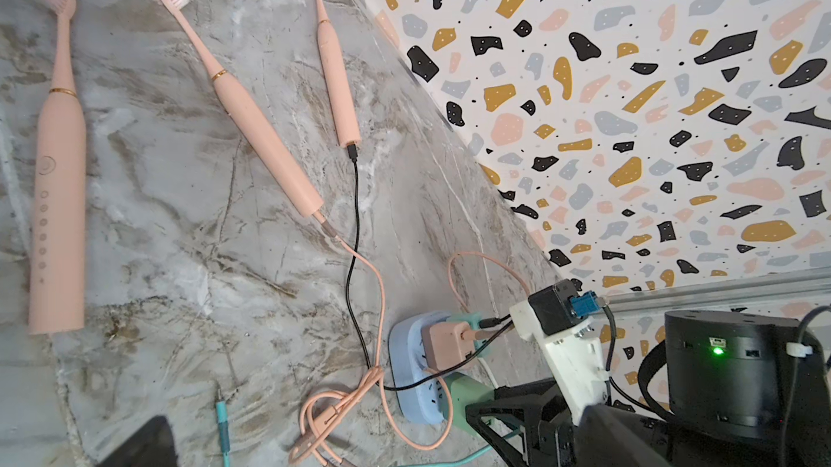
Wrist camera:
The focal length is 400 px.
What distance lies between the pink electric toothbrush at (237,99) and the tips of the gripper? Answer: Approximately 29.6 cm.
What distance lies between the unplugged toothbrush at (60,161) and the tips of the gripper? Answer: Approximately 23.6 cm.
